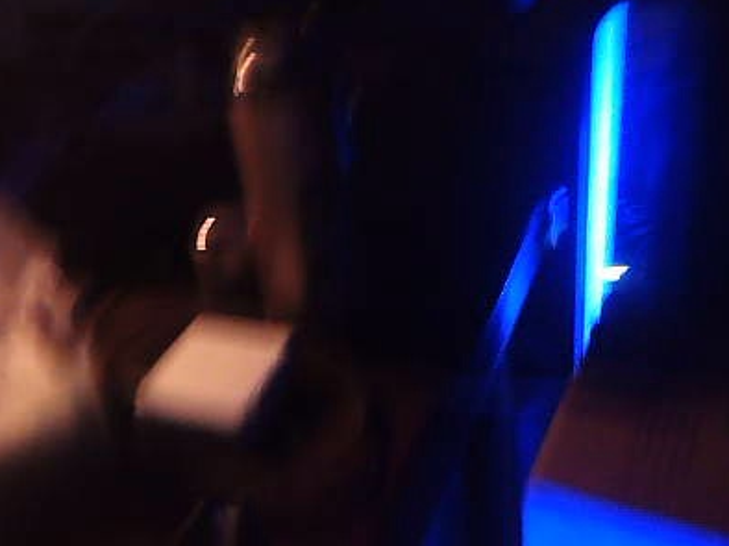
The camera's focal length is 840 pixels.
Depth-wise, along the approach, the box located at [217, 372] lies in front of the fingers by 0.328 meters.
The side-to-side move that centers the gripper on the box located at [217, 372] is 0.052 meters to the left.
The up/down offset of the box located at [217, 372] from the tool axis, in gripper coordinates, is 0.295 meters down.
